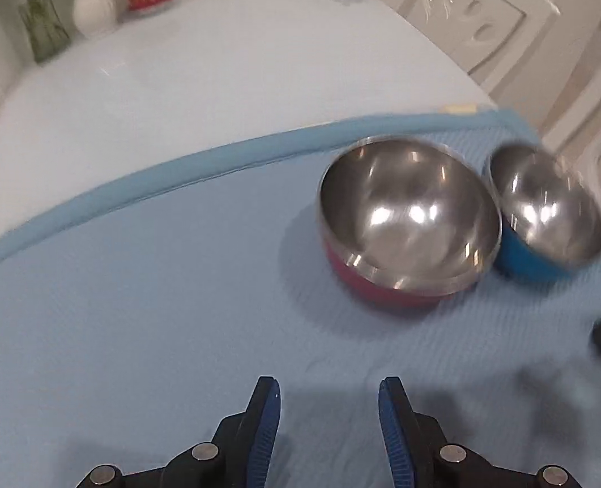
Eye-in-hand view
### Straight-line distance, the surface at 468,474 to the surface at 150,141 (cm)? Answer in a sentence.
Going straight from the surface at 468,474 to the surface at 150,141 covers 38.0 centimeters.

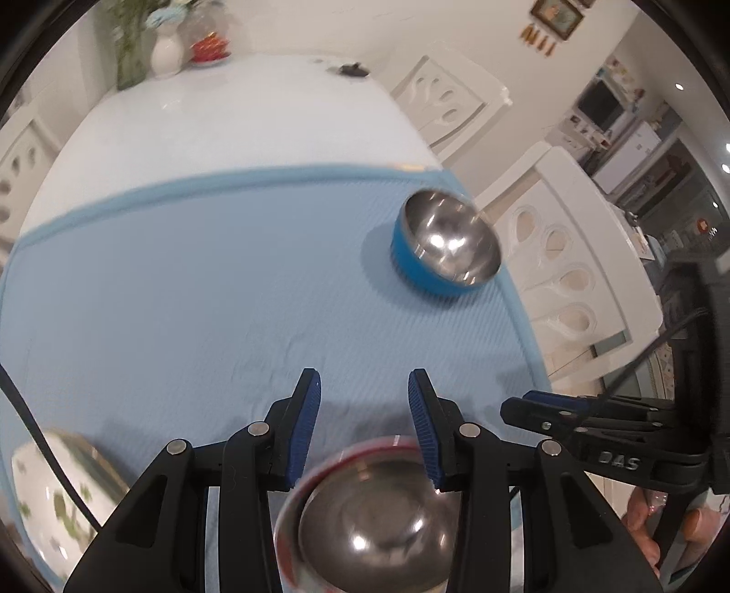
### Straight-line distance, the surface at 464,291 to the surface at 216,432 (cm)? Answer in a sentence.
Going straight from the surface at 464,291 to the surface at 216,432 covers 25.8 centimeters.

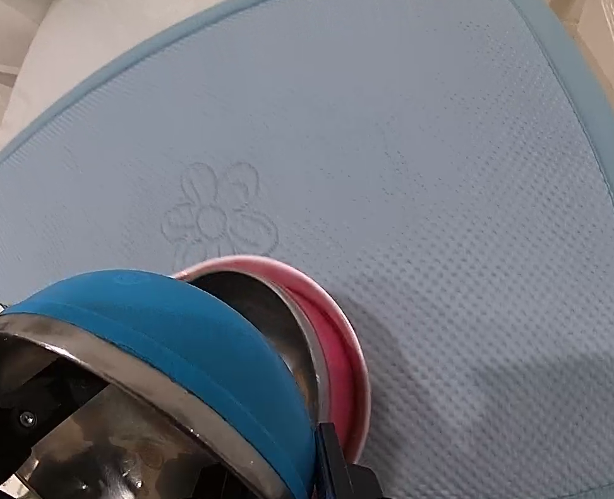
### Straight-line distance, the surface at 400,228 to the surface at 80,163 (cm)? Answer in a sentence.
Going straight from the surface at 400,228 to the surface at 80,163 covers 32.1 centimeters.

